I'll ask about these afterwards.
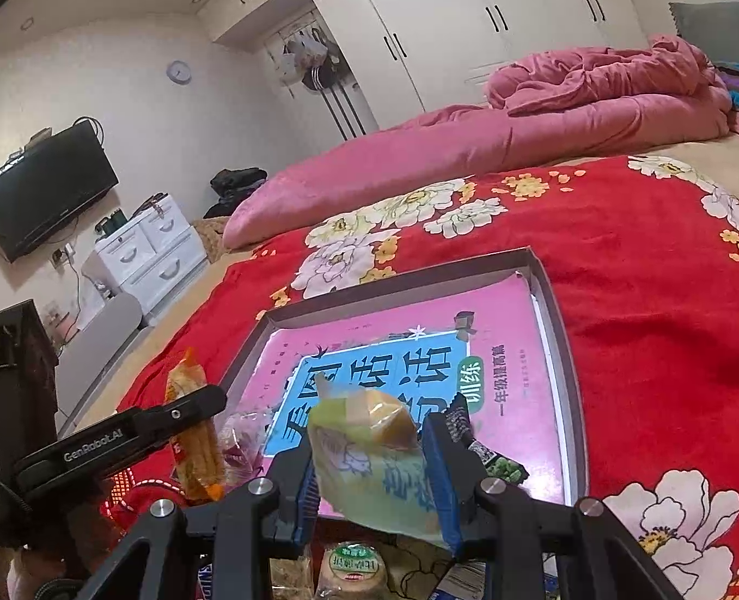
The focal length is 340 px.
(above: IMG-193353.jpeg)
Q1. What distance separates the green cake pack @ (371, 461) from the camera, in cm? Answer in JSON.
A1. {"result_cm": 9}

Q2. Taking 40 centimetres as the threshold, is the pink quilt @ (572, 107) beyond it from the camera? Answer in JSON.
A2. {"result": true}

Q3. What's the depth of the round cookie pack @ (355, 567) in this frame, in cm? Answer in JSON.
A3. {"result_cm": 13}

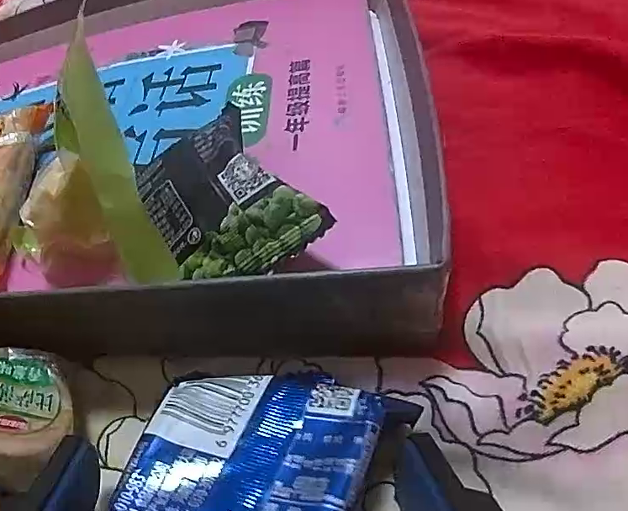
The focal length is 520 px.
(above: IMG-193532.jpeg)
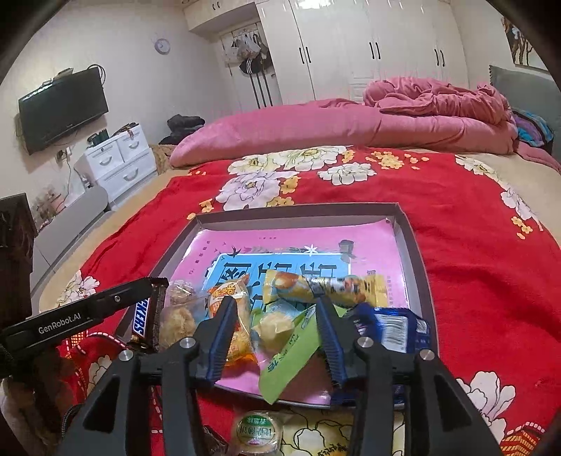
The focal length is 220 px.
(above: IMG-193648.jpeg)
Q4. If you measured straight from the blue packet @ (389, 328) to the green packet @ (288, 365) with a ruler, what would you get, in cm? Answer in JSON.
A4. {"result_cm": 7}

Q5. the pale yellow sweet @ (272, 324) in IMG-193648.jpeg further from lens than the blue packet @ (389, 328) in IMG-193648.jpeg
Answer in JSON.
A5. {"result": true}

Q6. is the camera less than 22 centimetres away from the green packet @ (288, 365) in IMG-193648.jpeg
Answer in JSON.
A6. {"result": true}

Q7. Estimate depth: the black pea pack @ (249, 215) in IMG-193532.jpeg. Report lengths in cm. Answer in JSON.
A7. {"result_cm": 14}

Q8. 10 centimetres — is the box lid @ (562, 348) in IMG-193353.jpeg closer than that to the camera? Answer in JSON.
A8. {"result": false}

